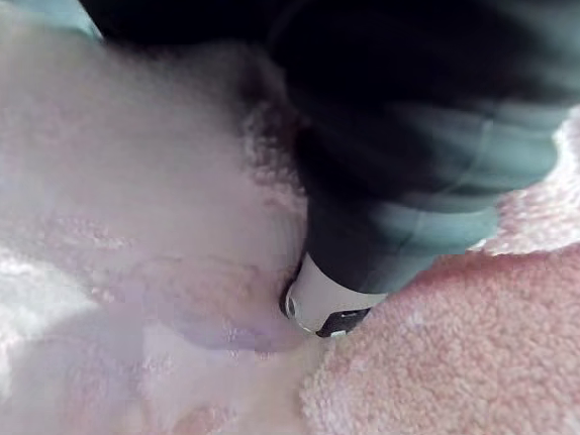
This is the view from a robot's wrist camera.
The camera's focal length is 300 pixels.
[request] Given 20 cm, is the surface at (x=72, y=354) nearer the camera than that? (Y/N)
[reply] Y
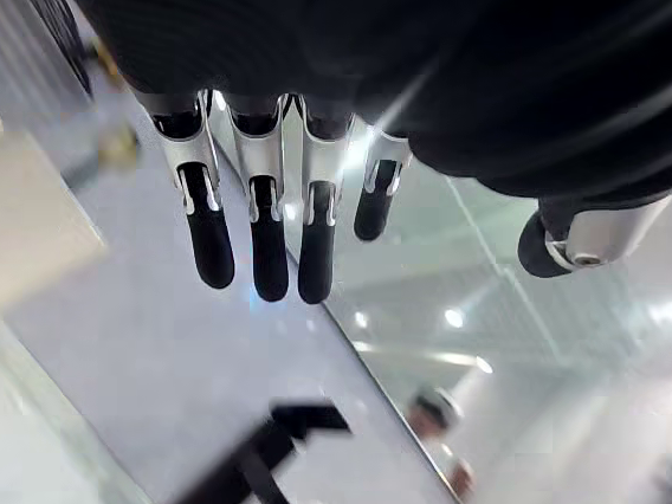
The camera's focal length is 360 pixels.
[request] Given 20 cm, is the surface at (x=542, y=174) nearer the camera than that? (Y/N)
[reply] Y
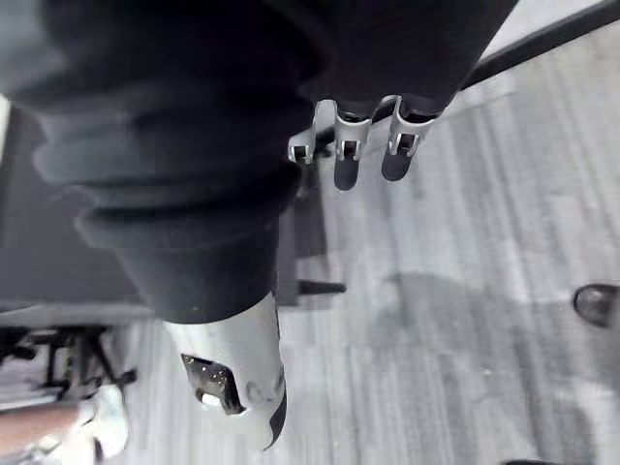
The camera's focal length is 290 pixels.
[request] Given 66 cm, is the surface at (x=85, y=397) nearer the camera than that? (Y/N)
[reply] N
